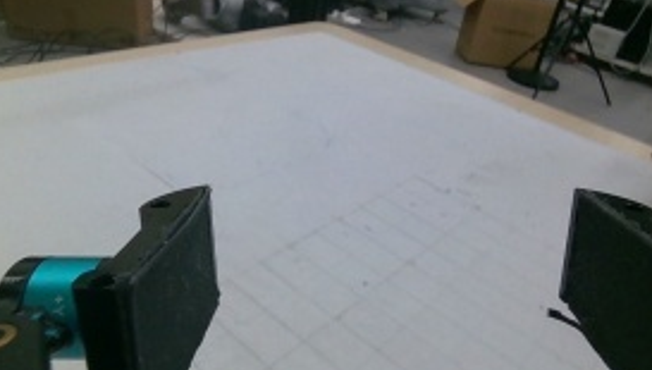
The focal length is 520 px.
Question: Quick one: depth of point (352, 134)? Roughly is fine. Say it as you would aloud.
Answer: thirty-nine centimetres

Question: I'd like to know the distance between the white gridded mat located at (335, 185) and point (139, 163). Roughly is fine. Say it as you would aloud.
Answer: twelve centimetres

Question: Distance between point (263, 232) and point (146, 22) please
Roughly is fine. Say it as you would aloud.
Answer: two hundred twenty-seven centimetres

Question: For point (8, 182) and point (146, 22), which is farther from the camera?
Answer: point (146, 22)

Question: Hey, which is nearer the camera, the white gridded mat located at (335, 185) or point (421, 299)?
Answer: point (421, 299)

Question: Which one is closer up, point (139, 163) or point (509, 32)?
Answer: point (139, 163)

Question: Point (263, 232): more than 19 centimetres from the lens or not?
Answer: yep

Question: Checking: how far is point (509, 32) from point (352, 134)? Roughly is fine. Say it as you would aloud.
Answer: two hundred fifty-eight centimetres

